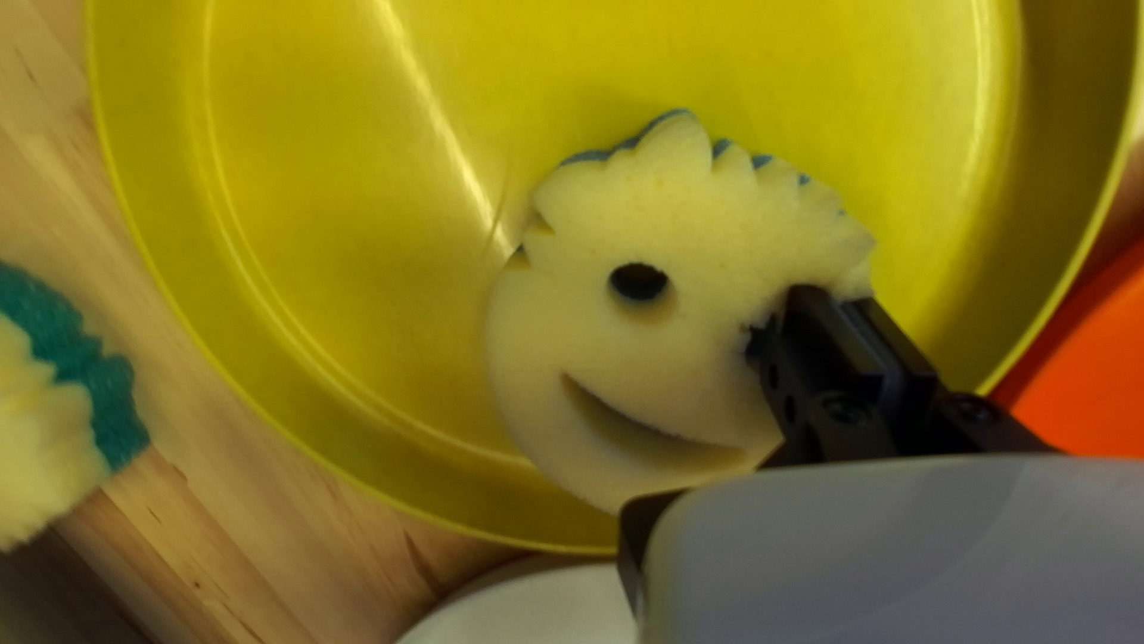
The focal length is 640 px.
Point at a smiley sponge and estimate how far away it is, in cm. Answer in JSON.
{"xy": [677, 233], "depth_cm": 15.0}
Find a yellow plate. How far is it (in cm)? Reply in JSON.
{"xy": [335, 130], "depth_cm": 18.1}
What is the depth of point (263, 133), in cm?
18.3
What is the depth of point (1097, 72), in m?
0.149
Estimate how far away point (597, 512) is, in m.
0.208
